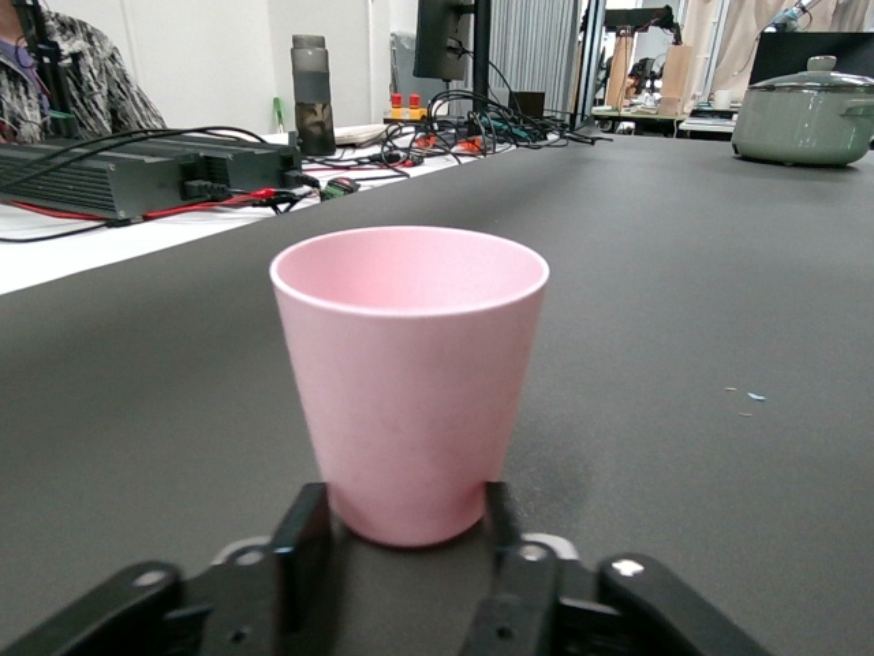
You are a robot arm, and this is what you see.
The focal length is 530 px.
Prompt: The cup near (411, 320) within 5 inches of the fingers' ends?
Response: Yep

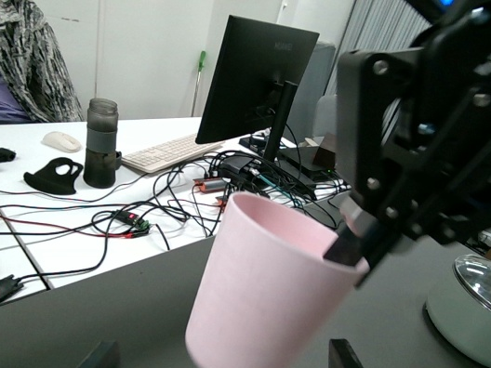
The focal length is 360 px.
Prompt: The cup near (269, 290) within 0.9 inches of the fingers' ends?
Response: Nope

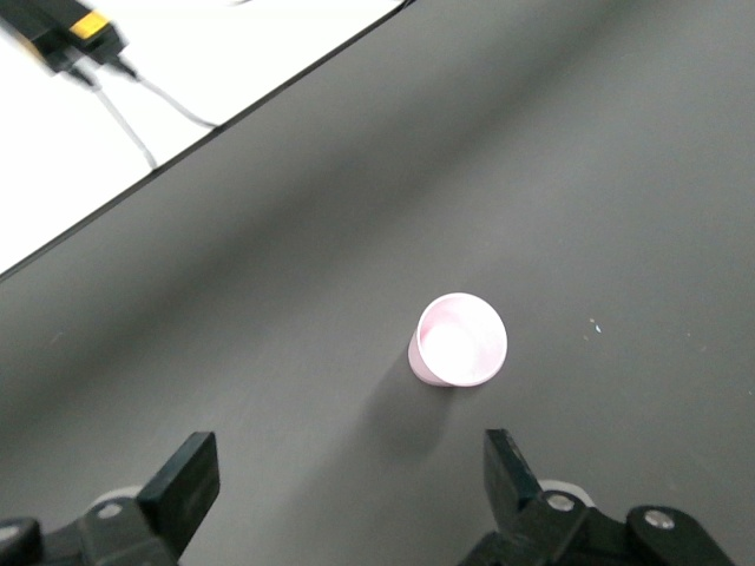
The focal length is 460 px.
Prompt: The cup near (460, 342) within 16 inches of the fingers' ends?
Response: Yep

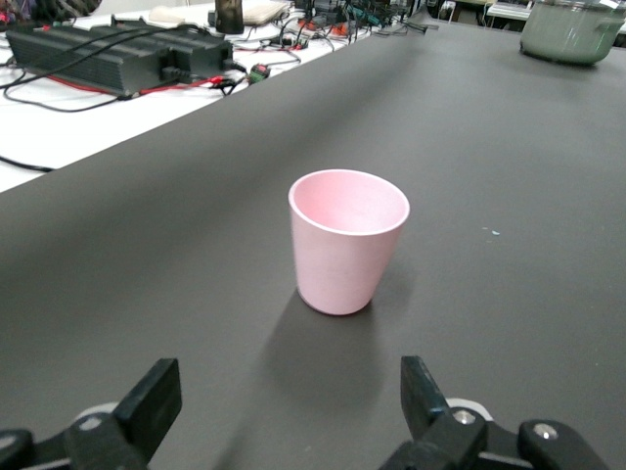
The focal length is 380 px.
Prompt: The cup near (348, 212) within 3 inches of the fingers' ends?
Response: Nope

